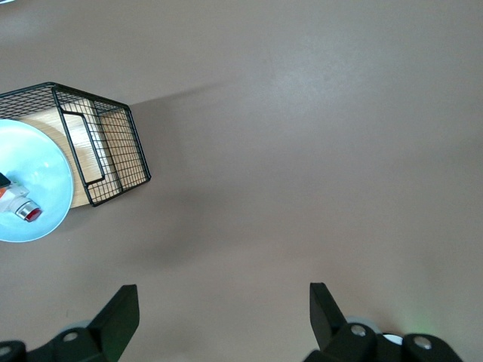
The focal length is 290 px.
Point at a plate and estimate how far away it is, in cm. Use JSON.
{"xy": [32, 161], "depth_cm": 43.9}
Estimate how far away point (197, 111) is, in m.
0.587
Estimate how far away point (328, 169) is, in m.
0.606
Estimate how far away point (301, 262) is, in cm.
63.9
